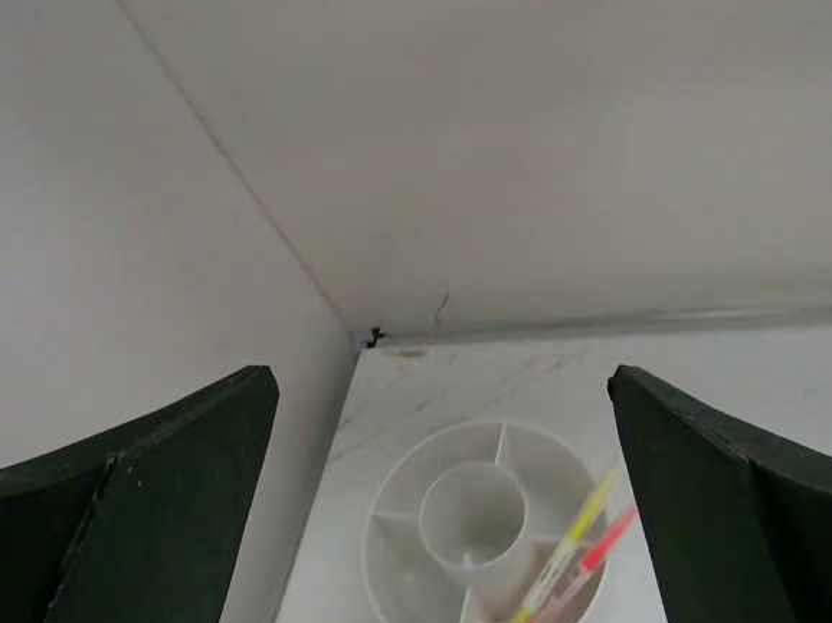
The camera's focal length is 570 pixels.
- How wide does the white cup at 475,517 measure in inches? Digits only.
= 3.0
